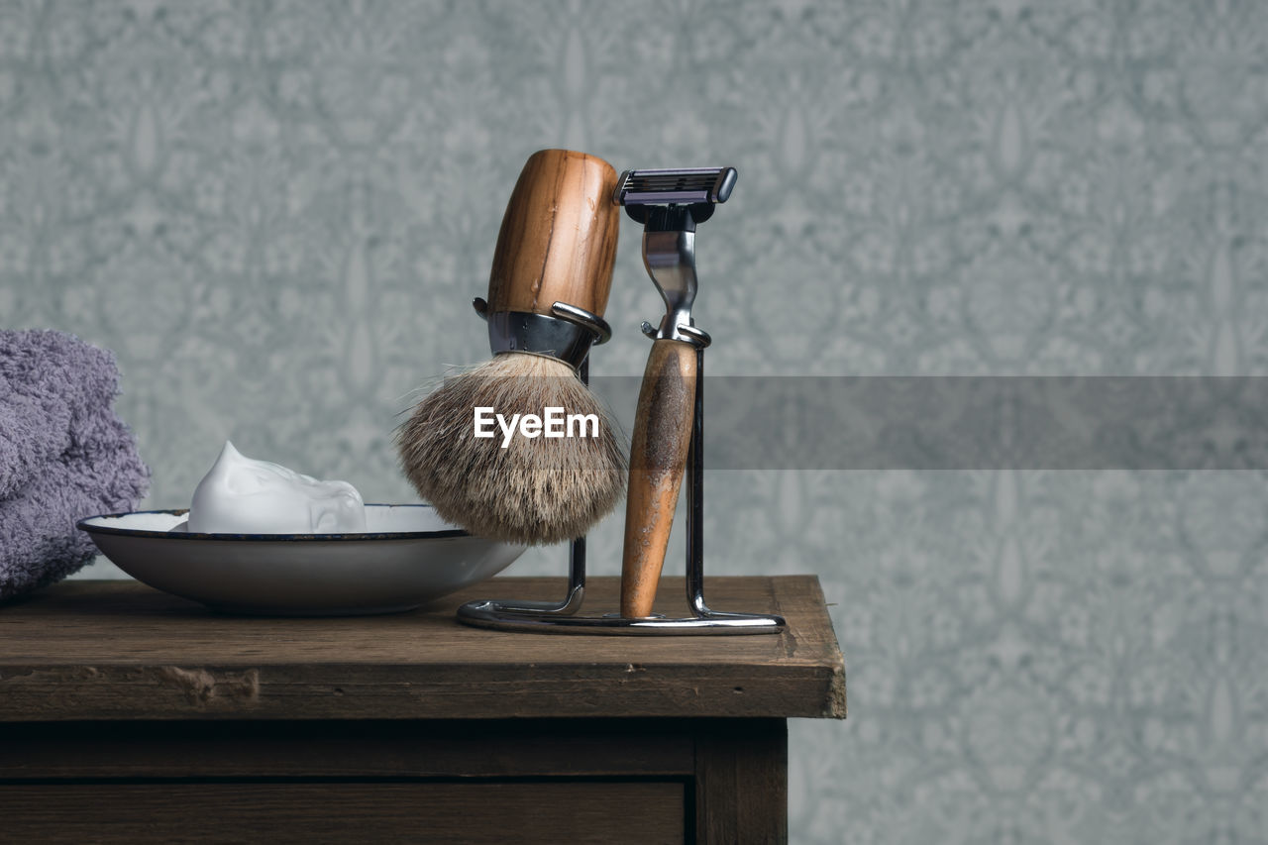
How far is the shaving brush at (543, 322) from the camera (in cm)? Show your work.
Opposite edges: (612, 166), (446, 521)
True span across the line of sight ≈ 12.1 cm
Apparent span = √((612 - 446)² + (521 - 166)²) = 392 px
Focal length ≈ 2850 px
Depth = focal length · true span / apparent span = 2850 · 12.1 / 392 = 88.0 cm
